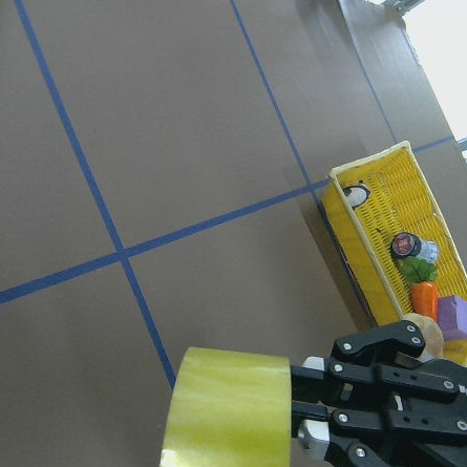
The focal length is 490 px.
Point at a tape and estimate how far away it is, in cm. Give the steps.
Position in the image: (228, 420)
Endpoints: (169, 414), (290, 414)
Size in the image = 290 - 169 = 121 px
Physical size ≈ 5.3 cm
Distance from the camera = focal length × physical size / size in the image = 490 × 5.3 / 121 = 21.5 cm
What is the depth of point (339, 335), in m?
0.70
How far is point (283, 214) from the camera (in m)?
0.71
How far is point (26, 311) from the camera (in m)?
0.42
